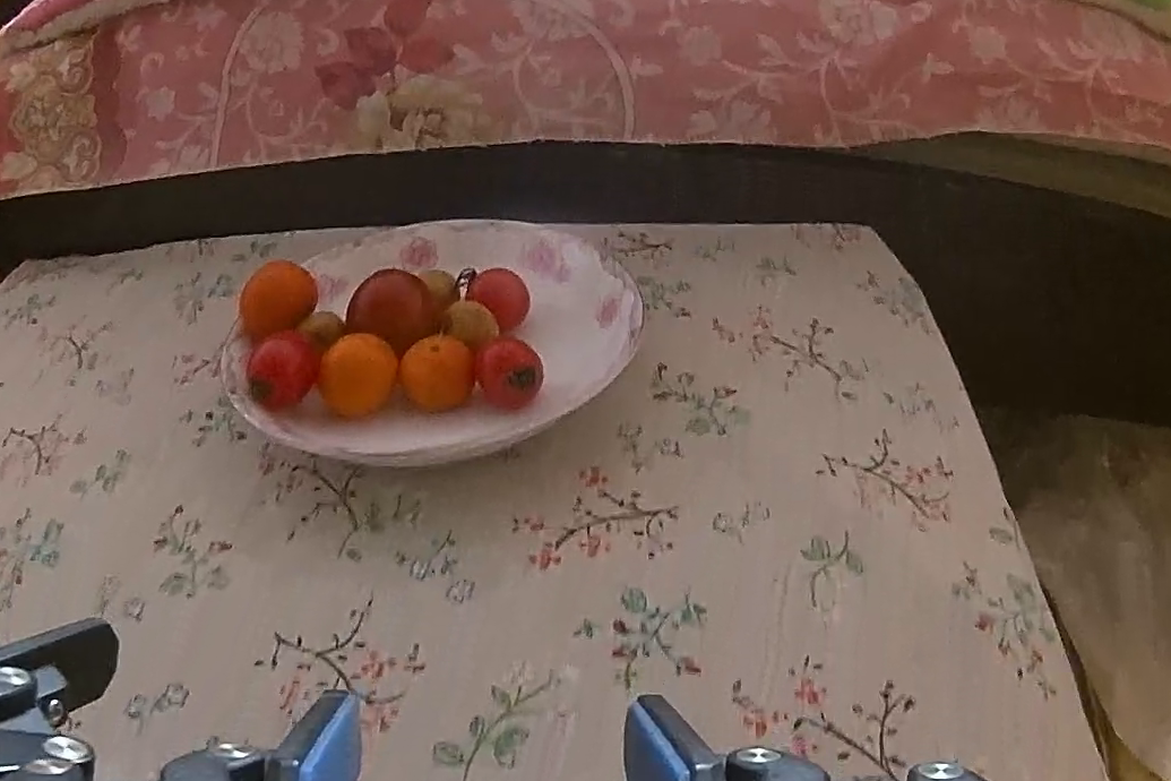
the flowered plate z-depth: 37.1 centimeters
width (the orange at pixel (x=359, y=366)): 3.2 centimeters
